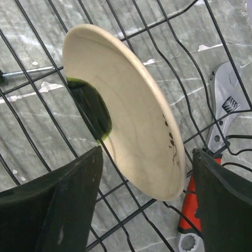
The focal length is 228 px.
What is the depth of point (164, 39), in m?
0.279
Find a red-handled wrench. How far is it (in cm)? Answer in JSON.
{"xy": [189, 211], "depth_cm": 27.9}
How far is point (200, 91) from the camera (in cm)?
29.8
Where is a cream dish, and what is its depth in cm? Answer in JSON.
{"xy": [127, 120], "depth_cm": 20.1}
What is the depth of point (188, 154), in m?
0.276
